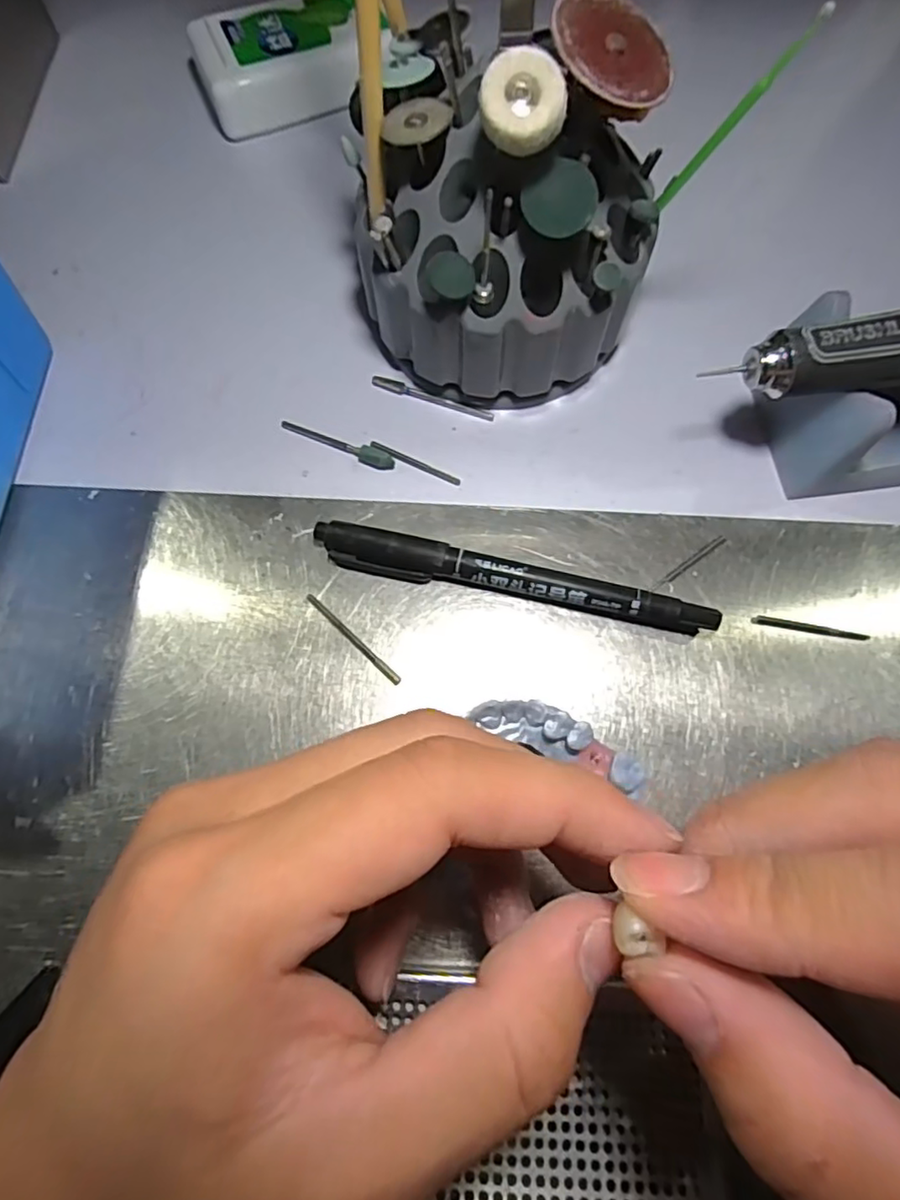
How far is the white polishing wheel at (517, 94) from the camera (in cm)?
15.4
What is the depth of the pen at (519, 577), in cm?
20.8
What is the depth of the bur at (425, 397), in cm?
23.6
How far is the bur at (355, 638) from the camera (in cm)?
20.7
